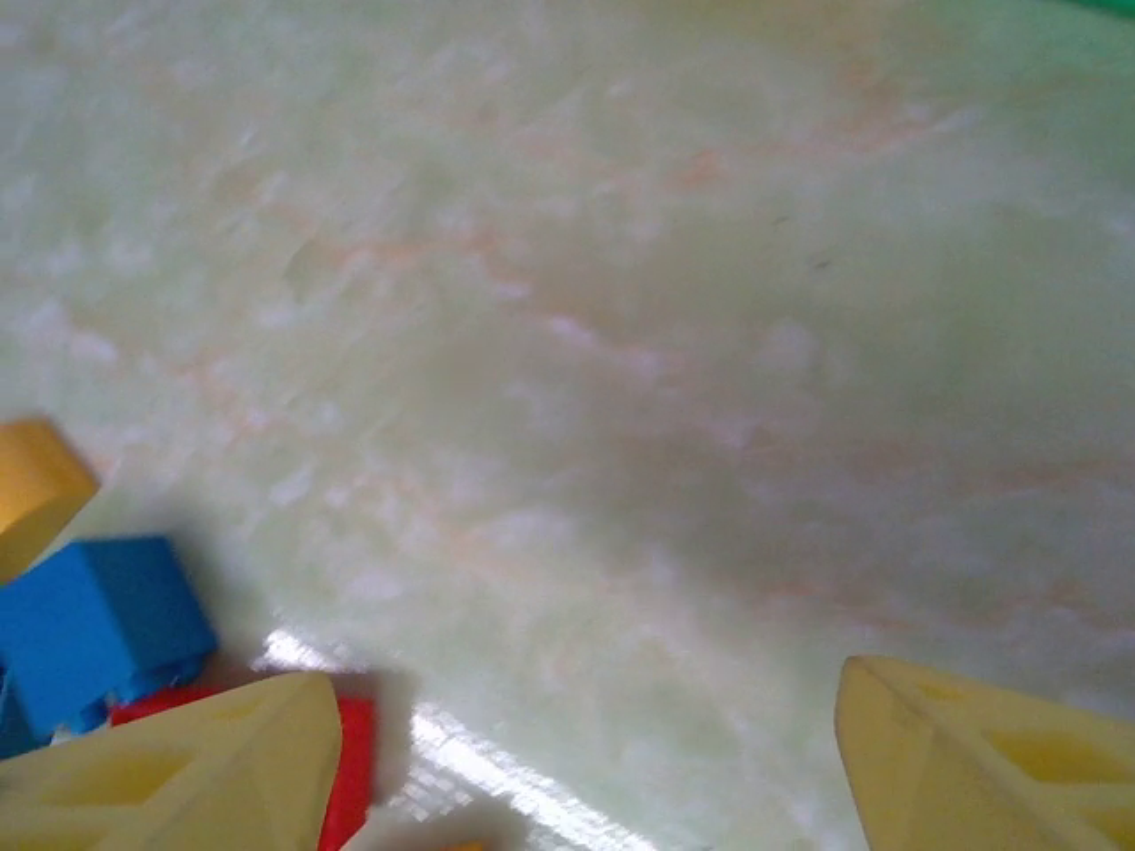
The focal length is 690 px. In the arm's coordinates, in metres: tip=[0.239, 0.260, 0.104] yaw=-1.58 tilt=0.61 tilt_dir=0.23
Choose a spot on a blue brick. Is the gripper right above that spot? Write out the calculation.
Blue brick: at (98, 624)
Where the gripper would land: (643, 617)
Offset right in the picture ≈ -0.134 m
Offset up in the picture ≈ 0.002 m
Picture right, in the arm's axes = (cos(yaw), sin(yaw)) = (cos(-1.58), sin(-1.58)) = (-0.009, -1.000)
Picture up, in the arm's axes = (-sin(yaw), cos(yaw)) = (1.000, -0.009)
Move = offset right × picture right + offset up × picture up = -0.134 × (-0.009, -1.000) + 0.002 × (1.000, -0.009) = (0.003, 0.134) m
Target = tip + move = (0.239, 0.260) + (0.003, 0.134) = (0.242, 0.394) m
Length of the move = √(0.003² + 0.134²) = 0.134 m
Lined up (within 0.02 m)? 0.134 ≥ 0.02, so no
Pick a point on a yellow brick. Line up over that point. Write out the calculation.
Yellow brick: at (32, 488)
Where the gripper would land: (643, 617)
Offset right in the picture ≈ -0.175 m
Offset up in the picture ≈ 0.039 m
Picture right, in the arm's axes = (cos(yaw), sin(yaw)) = (cos(-1.58), sin(-1.58)) = (-0.009, -1.000)
Picture up, in the arm's axes = (-sin(yaw), cos(yaw)) = (1.000, -0.009)
Move = offset right × picture right + offset up × picture up = -0.175 × (-0.009, -1.000) + 0.039 × (1.000, -0.009) = (0.041, 0.175) m
Target = tip + move = (0.239, 0.260) + (0.041, 0.175) = (0.280, 0.435) m
Length of the move = √(0.041² + 0.175²) = 0.180 m
Lined up already (within 0.02 m)? 0.180 ≥ 0.02, so no
